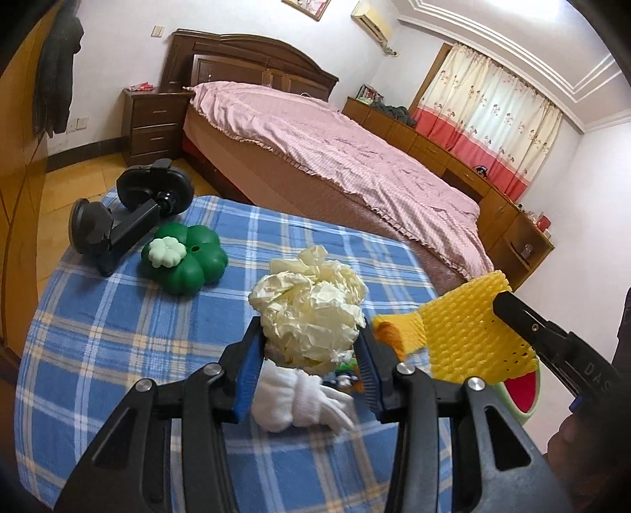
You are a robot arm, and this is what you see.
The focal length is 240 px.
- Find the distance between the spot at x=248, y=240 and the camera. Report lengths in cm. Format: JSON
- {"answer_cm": 31.2}
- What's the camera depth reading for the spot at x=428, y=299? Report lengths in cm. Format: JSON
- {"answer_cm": 37.2}
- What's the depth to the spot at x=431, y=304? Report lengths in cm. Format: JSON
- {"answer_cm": 17.4}
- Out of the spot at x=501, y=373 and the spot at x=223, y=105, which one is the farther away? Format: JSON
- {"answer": "spot at x=223, y=105"}
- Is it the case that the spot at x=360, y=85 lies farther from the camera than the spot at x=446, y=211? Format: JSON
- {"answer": true}
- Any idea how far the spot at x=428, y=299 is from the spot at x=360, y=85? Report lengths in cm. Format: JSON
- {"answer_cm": 372.5}
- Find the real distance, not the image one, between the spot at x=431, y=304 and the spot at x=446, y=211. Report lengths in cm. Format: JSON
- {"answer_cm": 98.9}
